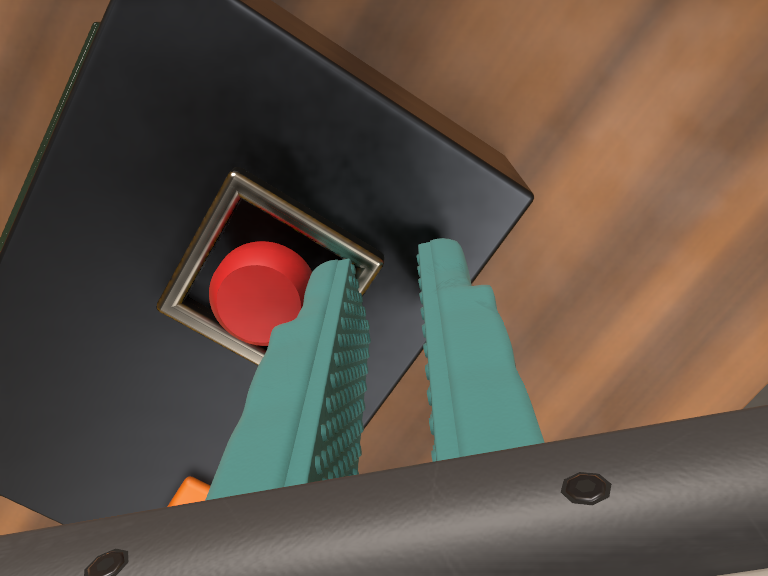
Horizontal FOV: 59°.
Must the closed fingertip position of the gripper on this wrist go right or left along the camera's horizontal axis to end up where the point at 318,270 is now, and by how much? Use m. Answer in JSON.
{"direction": "left", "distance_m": 0.020}

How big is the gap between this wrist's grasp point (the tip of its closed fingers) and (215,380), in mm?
65

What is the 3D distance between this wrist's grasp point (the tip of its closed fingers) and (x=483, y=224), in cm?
3.1

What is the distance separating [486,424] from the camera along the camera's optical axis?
0.097m

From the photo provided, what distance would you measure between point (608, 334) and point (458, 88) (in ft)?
0.360

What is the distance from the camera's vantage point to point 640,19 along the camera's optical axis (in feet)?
0.710

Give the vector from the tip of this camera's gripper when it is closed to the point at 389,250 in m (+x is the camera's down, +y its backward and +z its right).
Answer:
(-0.011, -0.004, -0.001)

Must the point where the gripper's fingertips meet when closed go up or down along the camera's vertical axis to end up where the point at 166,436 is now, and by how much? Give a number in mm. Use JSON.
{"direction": "down", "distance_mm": 47}

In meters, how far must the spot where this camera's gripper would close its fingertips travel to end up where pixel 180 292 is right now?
0.059

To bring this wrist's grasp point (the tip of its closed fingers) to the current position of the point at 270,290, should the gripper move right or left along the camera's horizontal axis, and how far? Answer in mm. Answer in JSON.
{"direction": "left", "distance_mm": 32}

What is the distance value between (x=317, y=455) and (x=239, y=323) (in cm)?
8.0

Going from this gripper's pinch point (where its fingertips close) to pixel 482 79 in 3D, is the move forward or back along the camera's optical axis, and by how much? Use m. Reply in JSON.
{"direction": "forward", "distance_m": 0.039}

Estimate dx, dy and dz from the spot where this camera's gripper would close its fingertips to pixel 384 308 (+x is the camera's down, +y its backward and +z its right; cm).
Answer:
(0.5, -1.1, -0.2)

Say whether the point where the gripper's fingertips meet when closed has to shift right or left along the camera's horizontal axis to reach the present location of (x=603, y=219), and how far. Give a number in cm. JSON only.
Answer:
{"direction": "right", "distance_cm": 7.6}

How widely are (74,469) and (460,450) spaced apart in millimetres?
174

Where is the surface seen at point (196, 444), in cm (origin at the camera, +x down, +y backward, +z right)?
(5.0, -21.6, -6.0)

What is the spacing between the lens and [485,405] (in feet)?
0.333

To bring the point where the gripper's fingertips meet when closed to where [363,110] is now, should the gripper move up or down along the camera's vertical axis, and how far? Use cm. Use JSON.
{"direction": "up", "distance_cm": 4.7}

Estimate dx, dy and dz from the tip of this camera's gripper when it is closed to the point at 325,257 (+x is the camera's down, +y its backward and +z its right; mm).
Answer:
(-9, -5, -19)

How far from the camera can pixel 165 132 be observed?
0.179 metres
